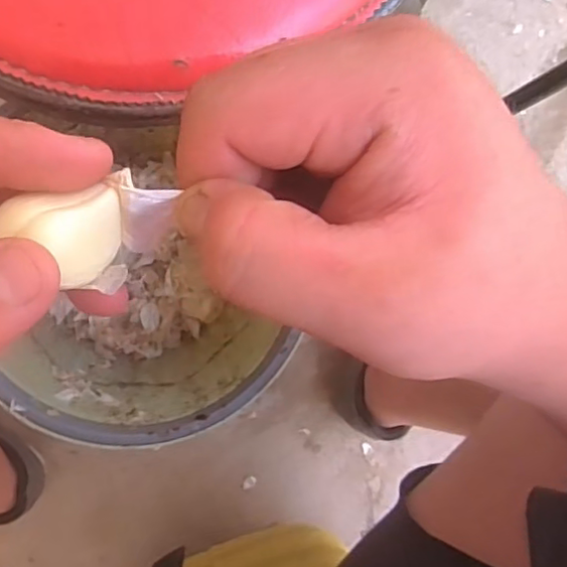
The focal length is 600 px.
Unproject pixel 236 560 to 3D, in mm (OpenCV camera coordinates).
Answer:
(-51, 272, 612)

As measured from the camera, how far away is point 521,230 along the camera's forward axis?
13.8cm

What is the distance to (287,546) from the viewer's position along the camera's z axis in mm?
618

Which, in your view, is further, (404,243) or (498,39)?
(498,39)

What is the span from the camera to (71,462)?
2.210 feet

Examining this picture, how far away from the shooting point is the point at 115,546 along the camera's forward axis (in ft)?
2.236

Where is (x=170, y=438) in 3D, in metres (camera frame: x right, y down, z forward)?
(-0.080, 0.107, 0.417)

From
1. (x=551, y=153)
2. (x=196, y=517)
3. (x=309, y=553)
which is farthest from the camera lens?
(x=551, y=153)

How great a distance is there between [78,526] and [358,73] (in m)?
0.685

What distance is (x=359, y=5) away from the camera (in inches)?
10.66

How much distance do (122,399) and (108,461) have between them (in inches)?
9.25

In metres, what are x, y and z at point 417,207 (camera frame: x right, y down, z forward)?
(0.027, -0.016, 0.130)

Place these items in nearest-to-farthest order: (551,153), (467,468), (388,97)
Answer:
1. (388,97)
2. (467,468)
3. (551,153)

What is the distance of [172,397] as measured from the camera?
0.482 meters

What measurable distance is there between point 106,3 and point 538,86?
45.8 cm

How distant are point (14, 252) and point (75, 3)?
16.5cm

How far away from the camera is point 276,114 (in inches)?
5.10

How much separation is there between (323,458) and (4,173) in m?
0.662

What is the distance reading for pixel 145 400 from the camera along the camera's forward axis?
0.483 metres

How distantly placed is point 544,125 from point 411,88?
0.728 m

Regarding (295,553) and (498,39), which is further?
(498,39)

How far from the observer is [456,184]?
0.430 ft

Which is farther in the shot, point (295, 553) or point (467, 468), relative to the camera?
point (295, 553)
